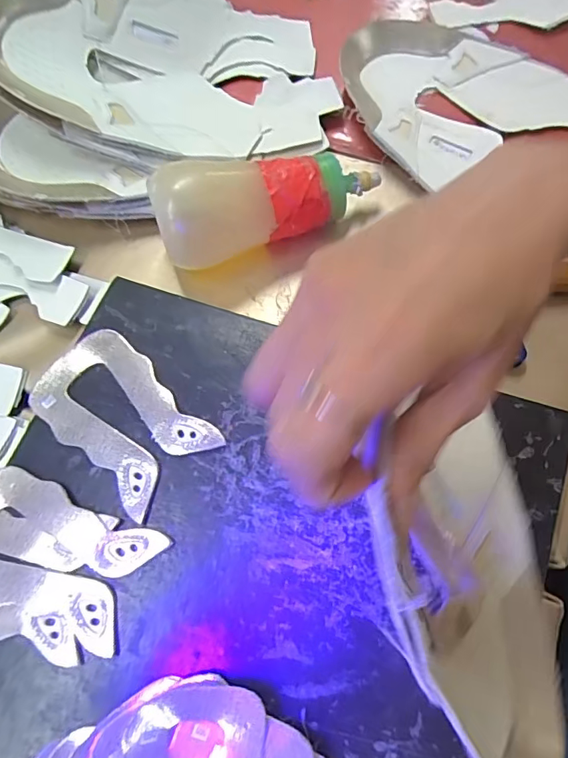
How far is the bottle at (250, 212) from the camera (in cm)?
33.6
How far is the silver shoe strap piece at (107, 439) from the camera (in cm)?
28.9
